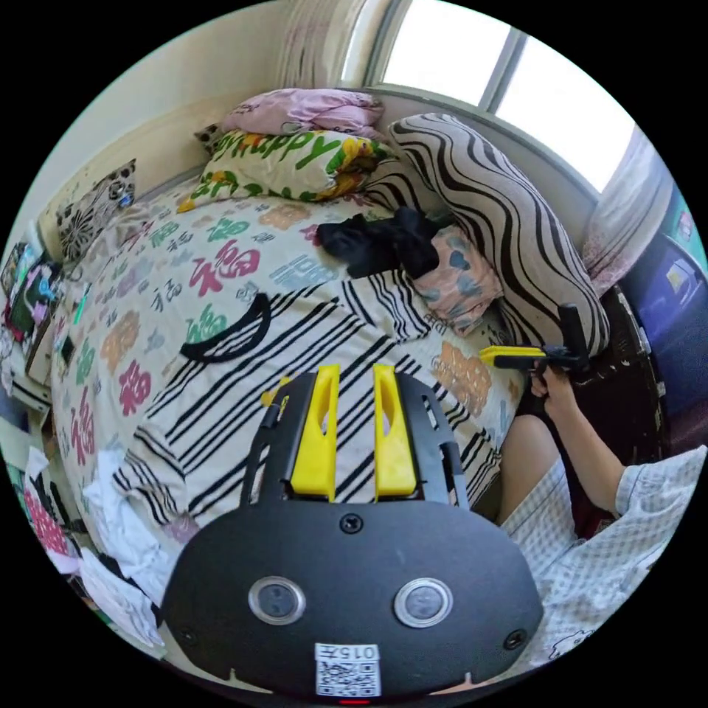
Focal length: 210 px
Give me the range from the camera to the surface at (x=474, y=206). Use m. Looks like 0.355 meters.
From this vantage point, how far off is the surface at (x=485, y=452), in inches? Close to 13.6 inches.
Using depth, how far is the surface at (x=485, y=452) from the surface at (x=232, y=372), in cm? Close to 50.3 centimeters.
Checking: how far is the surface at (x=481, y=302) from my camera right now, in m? 0.415 meters, roughly.
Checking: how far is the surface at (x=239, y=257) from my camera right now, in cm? Roughly 43.0 centimeters from the viewpoint.
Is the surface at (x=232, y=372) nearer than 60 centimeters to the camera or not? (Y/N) Y
